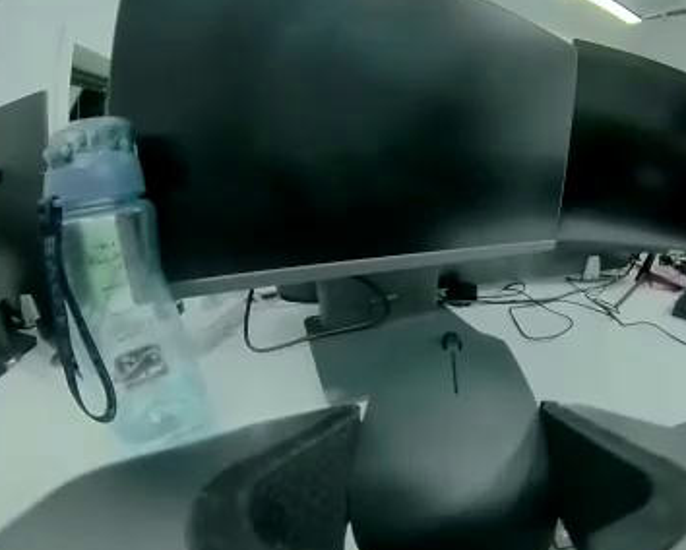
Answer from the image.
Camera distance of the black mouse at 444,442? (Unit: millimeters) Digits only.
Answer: 74
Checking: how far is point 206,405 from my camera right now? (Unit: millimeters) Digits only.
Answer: 253
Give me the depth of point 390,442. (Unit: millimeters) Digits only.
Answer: 80
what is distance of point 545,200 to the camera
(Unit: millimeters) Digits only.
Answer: 340
